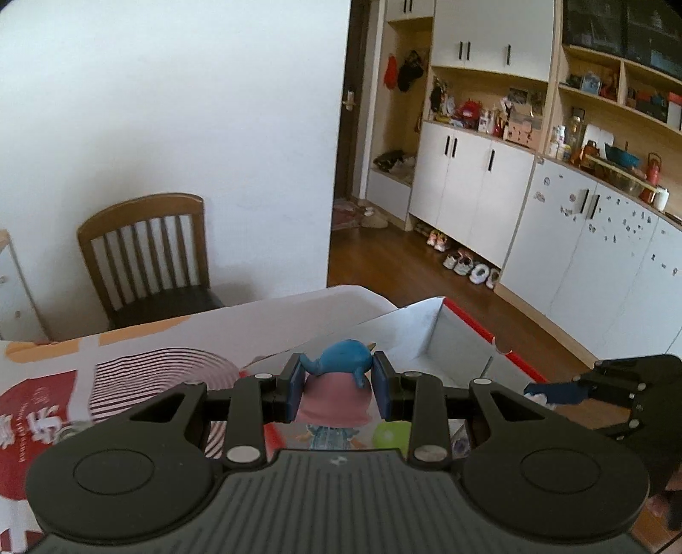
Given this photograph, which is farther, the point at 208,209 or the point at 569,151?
the point at 569,151

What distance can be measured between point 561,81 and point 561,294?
126.7cm

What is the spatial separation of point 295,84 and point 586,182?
151.4 cm

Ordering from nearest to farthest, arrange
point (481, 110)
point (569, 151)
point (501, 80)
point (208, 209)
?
point (208, 209) < point (569, 151) < point (501, 80) < point (481, 110)

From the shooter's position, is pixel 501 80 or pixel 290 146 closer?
pixel 290 146

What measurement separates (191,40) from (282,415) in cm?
107.9

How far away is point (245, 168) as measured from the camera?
1027mm

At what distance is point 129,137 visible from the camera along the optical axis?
761 millimetres

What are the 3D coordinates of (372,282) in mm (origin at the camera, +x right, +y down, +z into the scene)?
(221, -8, 2025)

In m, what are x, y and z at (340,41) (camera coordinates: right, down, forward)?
(0.012, -0.878, 0.912)

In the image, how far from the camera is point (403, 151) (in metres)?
2.840

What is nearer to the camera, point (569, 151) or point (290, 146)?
point (290, 146)

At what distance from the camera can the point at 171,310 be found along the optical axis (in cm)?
98.5

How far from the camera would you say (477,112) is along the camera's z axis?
2029 mm

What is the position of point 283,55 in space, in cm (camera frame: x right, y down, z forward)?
(-18.2, -76.5, 86.0)

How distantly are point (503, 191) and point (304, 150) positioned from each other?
1.338 meters

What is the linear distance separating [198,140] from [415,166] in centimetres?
189.9

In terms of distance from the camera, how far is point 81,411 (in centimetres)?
28.8

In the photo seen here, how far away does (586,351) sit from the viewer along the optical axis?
4.700ft

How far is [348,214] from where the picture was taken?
285.0 centimetres

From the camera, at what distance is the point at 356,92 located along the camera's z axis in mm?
2595

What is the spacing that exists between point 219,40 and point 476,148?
1.709m

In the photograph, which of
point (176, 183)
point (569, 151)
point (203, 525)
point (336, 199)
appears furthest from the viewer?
point (336, 199)
